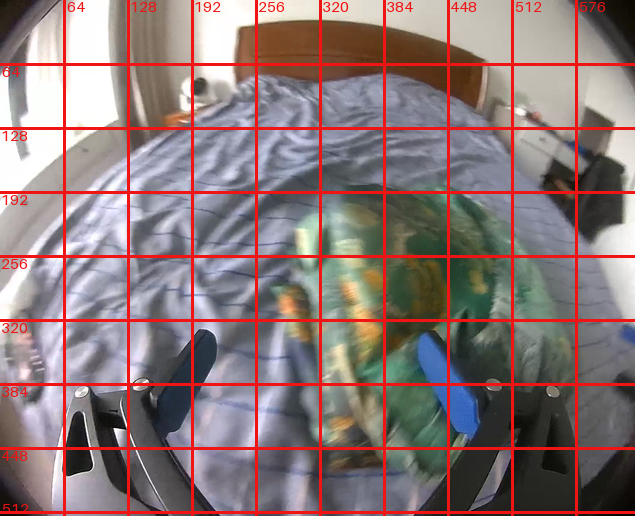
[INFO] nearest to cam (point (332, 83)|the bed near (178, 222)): The bed near (178, 222).
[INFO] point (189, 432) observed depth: 157 millimetres.
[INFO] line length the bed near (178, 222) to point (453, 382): 383 millimetres.
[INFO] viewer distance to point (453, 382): 73 millimetres.
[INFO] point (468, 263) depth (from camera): 151 millimetres.
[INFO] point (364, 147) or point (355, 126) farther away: Point (355, 126).
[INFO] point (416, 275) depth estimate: 138 millimetres.
